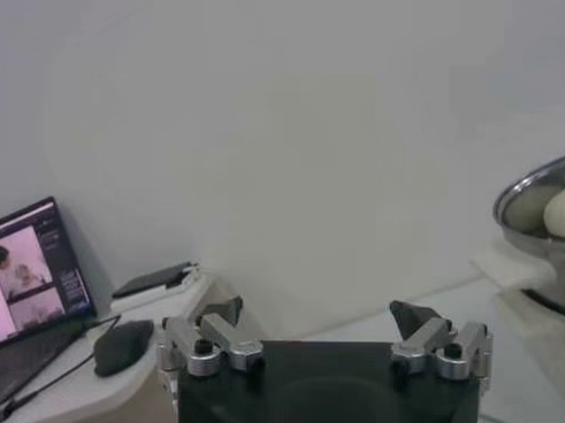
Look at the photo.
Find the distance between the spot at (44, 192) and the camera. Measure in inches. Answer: 30.8 inches.
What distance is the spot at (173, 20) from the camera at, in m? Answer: Its depth is about 0.666 metres.
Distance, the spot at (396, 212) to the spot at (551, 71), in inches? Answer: Approximately 13.2 inches.
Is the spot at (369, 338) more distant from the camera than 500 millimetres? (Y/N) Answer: Y
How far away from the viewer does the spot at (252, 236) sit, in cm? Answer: Roughly 73.4 centimetres from the viewpoint.
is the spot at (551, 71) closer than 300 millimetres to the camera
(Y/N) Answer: N
